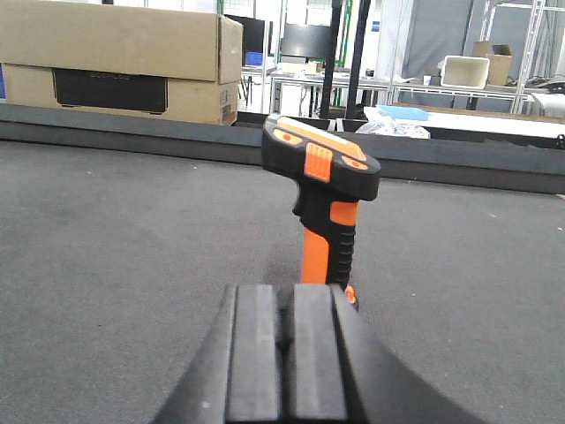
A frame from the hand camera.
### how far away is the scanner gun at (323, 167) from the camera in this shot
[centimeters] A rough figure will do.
About 33 cm

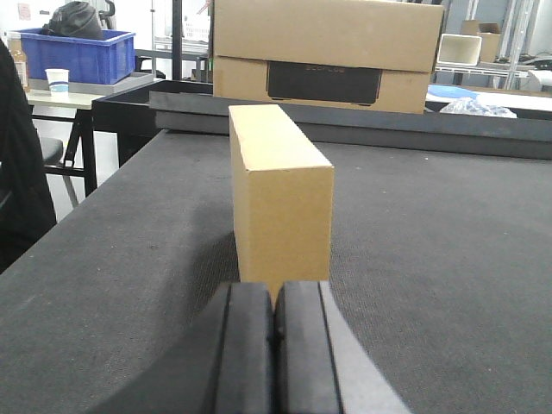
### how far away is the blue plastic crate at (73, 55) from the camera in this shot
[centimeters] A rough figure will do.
About 150 cm

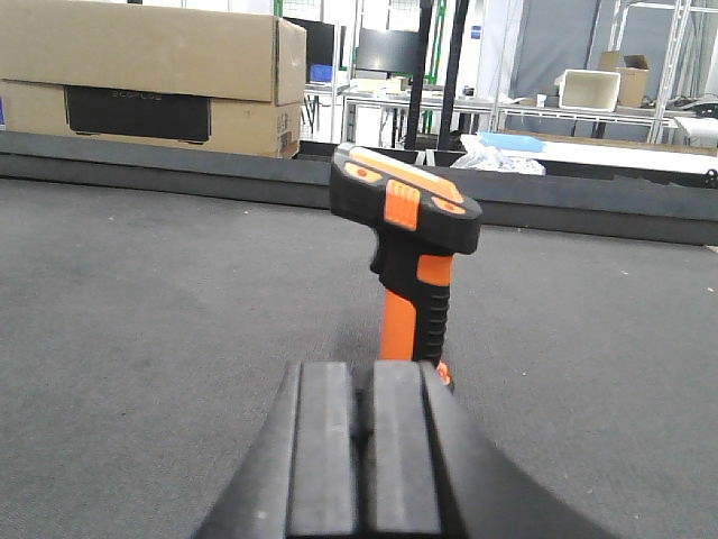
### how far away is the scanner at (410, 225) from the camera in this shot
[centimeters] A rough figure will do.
About 33 cm

